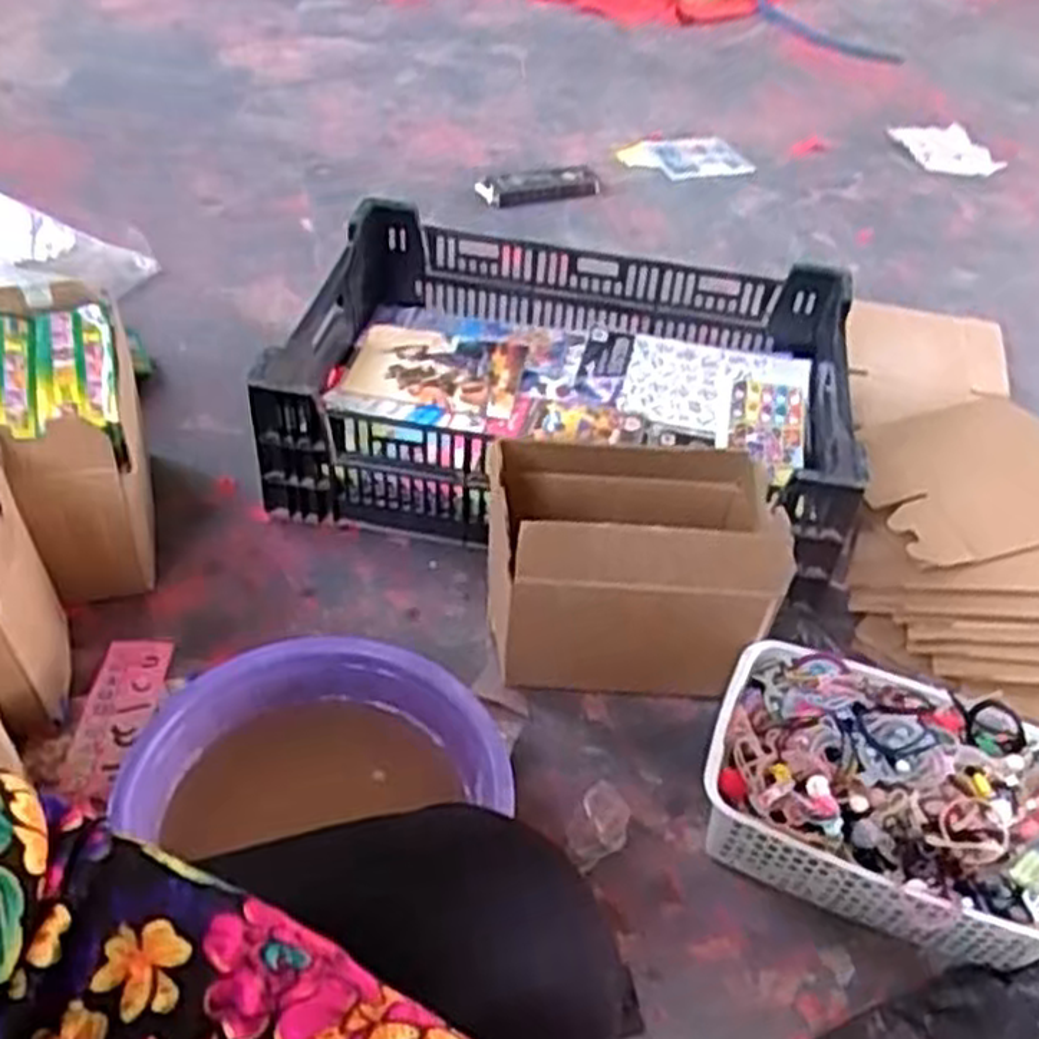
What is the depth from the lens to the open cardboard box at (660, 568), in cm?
93.0
